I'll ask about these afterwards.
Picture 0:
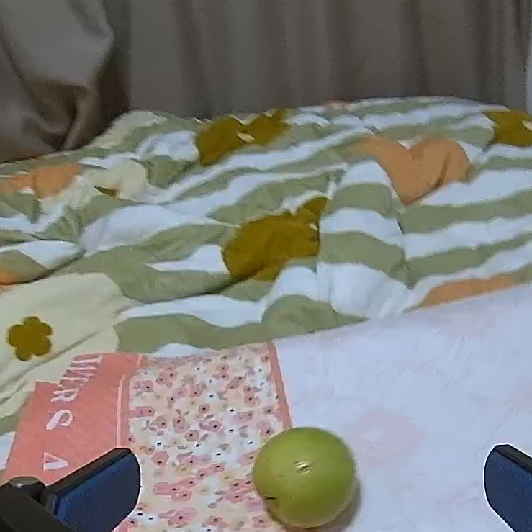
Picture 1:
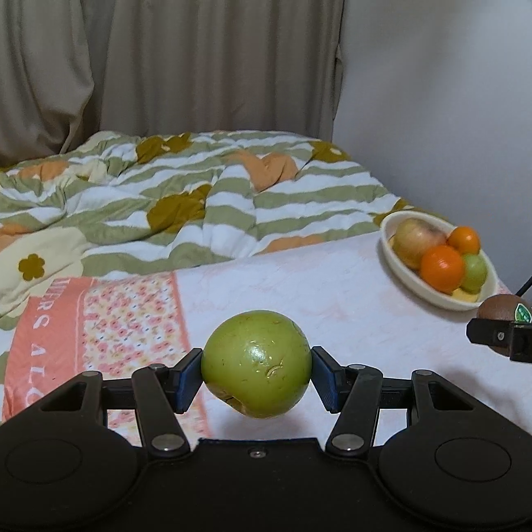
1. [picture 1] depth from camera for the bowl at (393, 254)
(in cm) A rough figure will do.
I'd estimate 35 centimetres.
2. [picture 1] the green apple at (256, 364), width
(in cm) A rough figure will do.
The green apple at (256, 364): about 5 centimetres.
